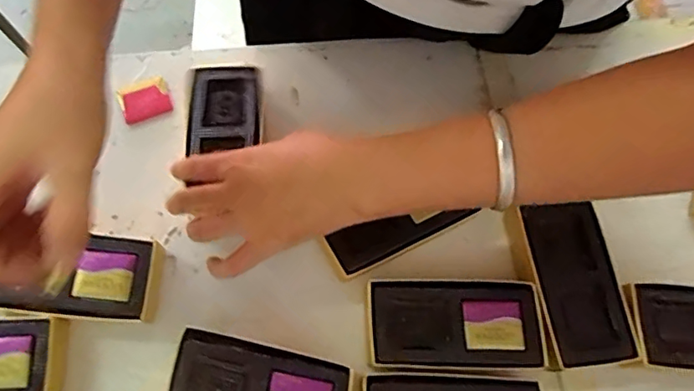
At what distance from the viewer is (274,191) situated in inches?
12.74

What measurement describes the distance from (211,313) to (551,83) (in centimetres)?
36.2

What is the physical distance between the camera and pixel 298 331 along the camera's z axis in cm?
39.0

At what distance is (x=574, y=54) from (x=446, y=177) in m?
0.283

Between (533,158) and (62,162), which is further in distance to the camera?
(533,158)

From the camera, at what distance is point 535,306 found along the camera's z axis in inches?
15.18

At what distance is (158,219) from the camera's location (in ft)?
1.319

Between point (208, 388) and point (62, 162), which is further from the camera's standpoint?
point (208, 388)

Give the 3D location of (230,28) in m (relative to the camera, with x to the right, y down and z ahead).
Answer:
(-0.194, -0.276, 0.865)

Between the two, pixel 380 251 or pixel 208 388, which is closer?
pixel 208 388

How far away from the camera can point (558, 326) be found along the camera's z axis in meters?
0.385

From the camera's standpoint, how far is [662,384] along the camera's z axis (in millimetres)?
412

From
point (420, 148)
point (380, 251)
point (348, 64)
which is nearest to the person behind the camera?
point (420, 148)

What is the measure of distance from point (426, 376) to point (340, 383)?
5.6 centimetres

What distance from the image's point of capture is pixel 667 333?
39.4cm

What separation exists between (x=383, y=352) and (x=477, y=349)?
0.062 m

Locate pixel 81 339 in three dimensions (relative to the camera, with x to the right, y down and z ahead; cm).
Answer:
(-18.5, 10.0, 36.4)

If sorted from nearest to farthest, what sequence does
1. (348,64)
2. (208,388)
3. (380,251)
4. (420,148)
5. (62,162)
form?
1. (62,162)
2. (420,148)
3. (208,388)
4. (380,251)
5. (348,64)

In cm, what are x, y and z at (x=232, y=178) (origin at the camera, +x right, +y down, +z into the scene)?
(-7.3, -1.1, 33.4)

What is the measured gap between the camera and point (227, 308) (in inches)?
15.40

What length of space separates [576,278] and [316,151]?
209mm

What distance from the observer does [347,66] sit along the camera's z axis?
0.466m

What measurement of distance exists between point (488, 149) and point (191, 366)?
22.7cm
